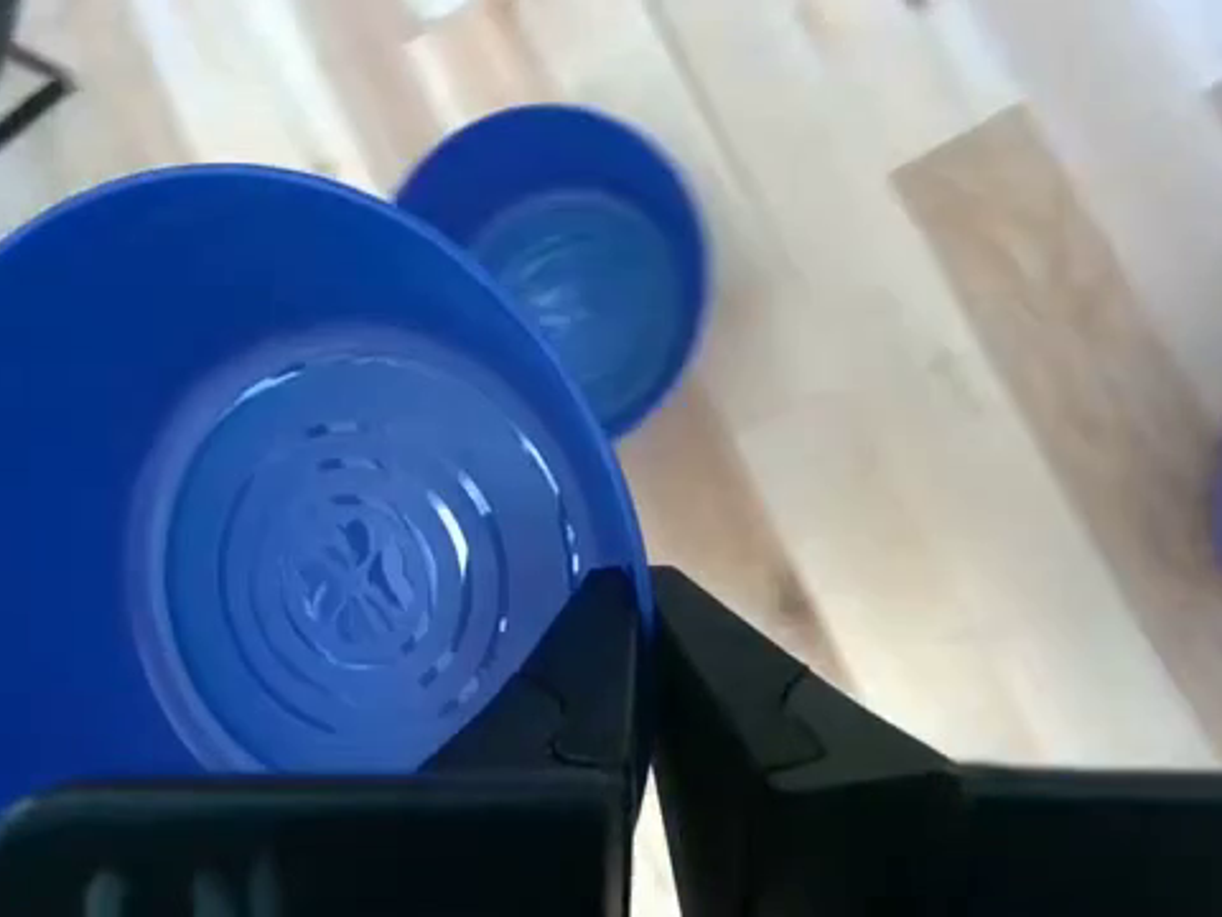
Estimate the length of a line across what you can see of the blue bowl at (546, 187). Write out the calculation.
Actual size ≈ 10.9 cm
Edges: (478, 124), (691, 353)
Size in the image = √((691 − 478)² + (353 − 124)²) = 313 px
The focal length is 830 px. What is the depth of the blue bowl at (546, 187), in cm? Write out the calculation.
Depth = focal length × actual size ÷ size in the image = 830 × 10.9 ÷ 313 = 28.9 cm
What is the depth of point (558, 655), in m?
0.08
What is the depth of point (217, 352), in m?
0.15
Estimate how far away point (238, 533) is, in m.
0.15
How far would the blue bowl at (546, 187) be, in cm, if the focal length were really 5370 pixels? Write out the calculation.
Depth = focal length × actual size ÷ size in the image = 5370 × 10.9 ÷ 313 = 187.0 cm
